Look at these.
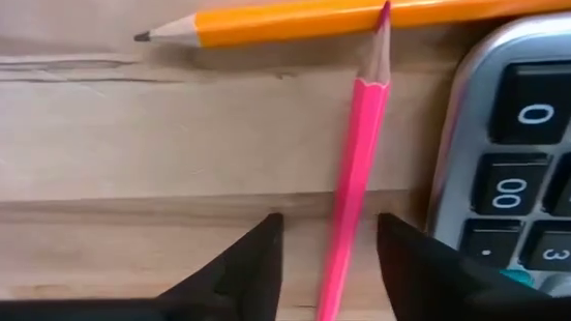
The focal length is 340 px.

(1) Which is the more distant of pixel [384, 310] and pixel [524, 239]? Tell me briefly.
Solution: pixel [384, 310]
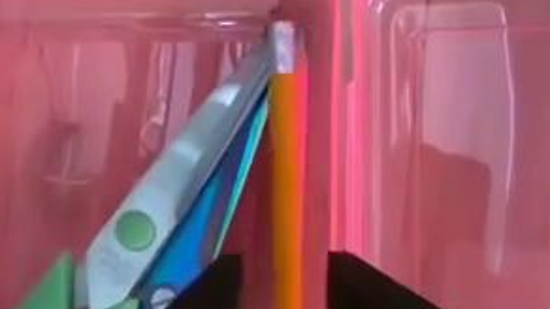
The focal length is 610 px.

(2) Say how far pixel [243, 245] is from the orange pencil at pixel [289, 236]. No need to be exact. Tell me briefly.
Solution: Just about 1 in.
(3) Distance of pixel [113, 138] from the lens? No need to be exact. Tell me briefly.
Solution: Somewhere near 7 in.
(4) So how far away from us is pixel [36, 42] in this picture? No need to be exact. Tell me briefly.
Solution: Around 7 in.
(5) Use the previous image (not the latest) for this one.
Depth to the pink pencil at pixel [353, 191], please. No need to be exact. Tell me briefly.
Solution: Estimated at 3 in.
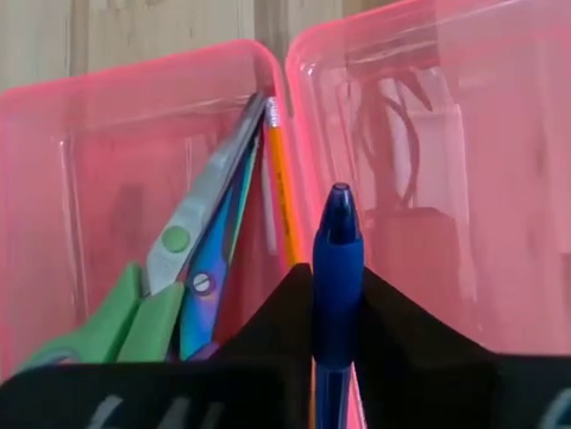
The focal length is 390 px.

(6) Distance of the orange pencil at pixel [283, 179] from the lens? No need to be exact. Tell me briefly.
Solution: About 7 in.
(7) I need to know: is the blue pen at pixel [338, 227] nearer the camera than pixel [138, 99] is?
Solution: yep
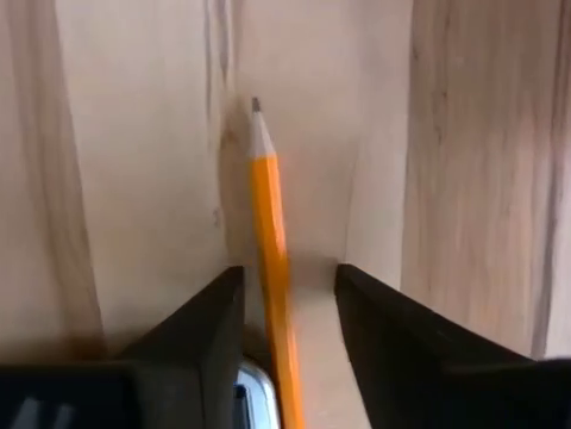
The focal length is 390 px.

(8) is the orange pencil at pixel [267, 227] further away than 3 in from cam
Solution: yep
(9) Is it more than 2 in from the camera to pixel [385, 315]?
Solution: yep
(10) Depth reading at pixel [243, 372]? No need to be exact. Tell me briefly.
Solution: Depth: 4 in.
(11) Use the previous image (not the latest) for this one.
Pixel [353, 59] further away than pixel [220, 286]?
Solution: yep
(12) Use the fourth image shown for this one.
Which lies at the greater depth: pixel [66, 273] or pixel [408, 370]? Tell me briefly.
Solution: It's pixel [66, 273].
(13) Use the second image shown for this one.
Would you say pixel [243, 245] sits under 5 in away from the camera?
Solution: nope
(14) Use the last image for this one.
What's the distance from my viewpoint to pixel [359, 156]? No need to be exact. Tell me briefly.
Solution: Around 4 in.
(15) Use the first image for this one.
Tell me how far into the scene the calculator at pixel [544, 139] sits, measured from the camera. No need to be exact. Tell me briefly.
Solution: Estimated at 3 in.
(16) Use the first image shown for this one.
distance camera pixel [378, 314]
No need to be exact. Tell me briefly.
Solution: Estimated at 5 in.
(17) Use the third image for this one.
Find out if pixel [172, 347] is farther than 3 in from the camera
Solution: yep
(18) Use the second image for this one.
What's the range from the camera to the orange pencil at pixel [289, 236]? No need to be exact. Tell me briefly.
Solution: 6 in.
